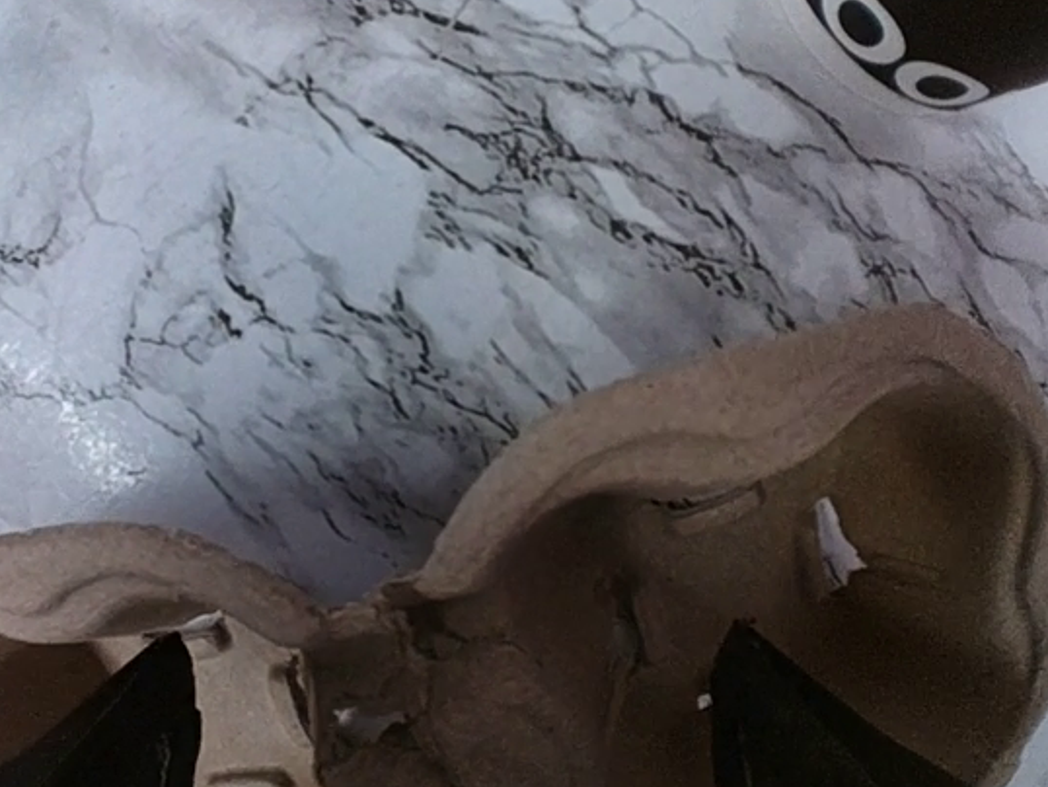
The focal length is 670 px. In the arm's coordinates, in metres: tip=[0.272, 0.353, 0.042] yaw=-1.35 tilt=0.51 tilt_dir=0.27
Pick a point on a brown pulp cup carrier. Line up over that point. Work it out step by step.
Brown pulp cup carrier: pixel (526, 674)
Spot straight below the gripper: (454, 679)
Error right in the picture ≈ 0.010 m
Error up in the picture ≈ 0.005 m
Picture right, in the arm's axes = (cos(yaw), sin(yaw)) = (cos(-1.35), sin(-1.35)) = (0.219, -0.976)
Picture up, in the arm's axes = (-sin(yaw), cos(yaw)) = (0.976, 0.219)
Move = error right × picture right + error up × picture up = 0.010 × (0.219, -0.976) + 0.005 × (0.976, 0.219) = (0.007, -0.009) m
Goal = tip + move = (0.272, 0.353) + (0.007, -0.009) = (0.279, 0.344) m
Distance to move = √(0.007² + (-0.009)²) = 0.011 m
Lined up already (within 0.02 m)? 0.011 < 0.02, so yes
